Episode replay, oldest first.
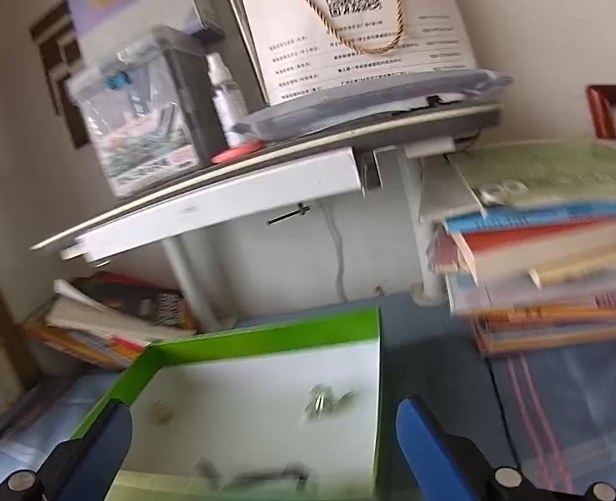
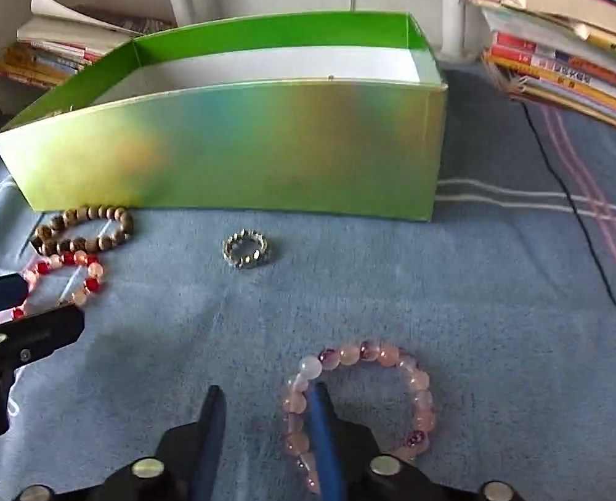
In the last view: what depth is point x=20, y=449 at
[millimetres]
Roughly 110 millimetres from the viewpoint.
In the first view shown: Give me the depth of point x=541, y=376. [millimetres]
286 millimetres or so.
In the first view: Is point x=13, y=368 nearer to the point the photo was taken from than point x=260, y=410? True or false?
false
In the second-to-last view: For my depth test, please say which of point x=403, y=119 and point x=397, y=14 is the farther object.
Point x=397, y=14 is the more distant one.
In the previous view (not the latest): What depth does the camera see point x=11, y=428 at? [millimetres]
About 414 millimetres.
